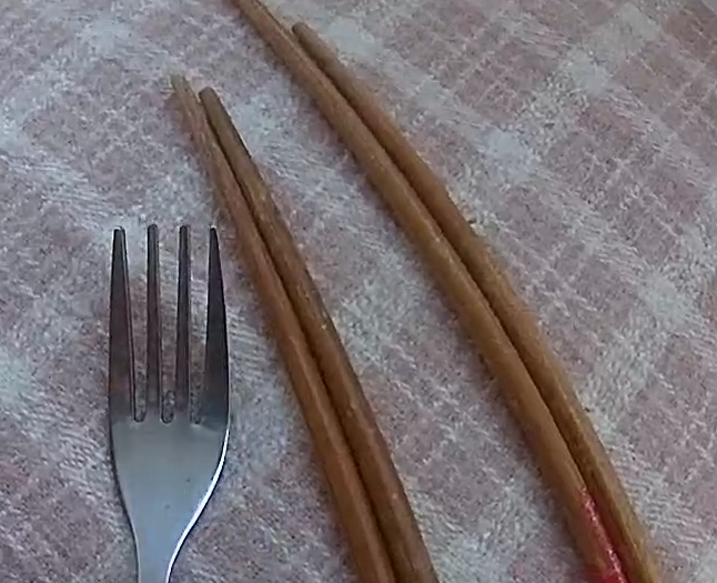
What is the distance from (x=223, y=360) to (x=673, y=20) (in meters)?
0.172

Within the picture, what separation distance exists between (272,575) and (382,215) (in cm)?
7.9

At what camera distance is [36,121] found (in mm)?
151

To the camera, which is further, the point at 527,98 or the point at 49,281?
the point at 527,98

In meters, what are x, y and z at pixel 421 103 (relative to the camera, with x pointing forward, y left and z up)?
(0.162, -0.017, 0.045)

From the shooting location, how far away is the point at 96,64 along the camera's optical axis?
158 mm

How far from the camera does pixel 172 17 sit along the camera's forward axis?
0.541ft

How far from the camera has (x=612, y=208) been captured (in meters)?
0.158

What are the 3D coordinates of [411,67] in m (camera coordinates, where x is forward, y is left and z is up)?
(0.166, -0.016, 0.056)

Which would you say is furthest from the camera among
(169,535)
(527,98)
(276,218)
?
(527,98)

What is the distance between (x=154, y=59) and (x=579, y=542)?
0.477 feet

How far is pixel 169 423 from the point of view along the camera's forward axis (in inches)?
5.05

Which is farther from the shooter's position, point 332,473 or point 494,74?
point 494,74

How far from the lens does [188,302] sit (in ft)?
0.453

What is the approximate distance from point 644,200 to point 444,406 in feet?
0.250

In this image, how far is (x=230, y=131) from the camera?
15.0cm

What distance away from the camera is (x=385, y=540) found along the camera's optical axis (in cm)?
12.3
